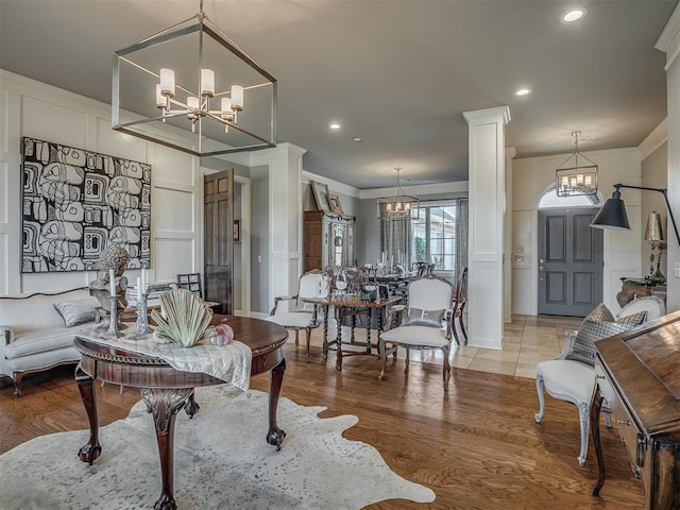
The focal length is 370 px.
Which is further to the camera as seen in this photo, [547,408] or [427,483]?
[547,408]

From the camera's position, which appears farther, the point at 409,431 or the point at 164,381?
the point at 409,431

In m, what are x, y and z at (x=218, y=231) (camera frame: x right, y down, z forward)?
(-1.81, -0.36, 5.44)

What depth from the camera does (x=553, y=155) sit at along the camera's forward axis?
6.71 meters

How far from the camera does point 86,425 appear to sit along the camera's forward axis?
2.61 metres

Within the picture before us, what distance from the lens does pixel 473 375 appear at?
3.68 m

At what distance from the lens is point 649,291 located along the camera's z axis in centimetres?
416

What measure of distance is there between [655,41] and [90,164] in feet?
18.5

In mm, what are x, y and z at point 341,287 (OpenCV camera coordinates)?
(18, 358, 4051)

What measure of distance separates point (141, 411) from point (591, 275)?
24.2 feet

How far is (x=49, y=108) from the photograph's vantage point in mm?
3928

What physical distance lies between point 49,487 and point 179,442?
652 millimetres

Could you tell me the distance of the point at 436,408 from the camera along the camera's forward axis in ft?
9.52

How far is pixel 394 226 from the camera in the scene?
9.91 m

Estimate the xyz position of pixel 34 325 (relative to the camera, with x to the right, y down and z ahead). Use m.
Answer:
(-3.00, 0.69, 3.60)

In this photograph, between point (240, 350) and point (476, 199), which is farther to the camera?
point (476, 199)

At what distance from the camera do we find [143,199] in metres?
4.76

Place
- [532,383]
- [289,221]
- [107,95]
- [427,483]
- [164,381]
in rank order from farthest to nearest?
1. [289,221]
2. [107,95]
3. [532,383]
4. [427,483]
5. [164,381]

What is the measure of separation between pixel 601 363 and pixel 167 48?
3.85m

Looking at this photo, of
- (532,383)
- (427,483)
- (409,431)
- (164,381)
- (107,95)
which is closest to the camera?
(164,381)

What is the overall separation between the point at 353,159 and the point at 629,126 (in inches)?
169

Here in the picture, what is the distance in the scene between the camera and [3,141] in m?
3.57

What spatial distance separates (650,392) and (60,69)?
16.2 feet
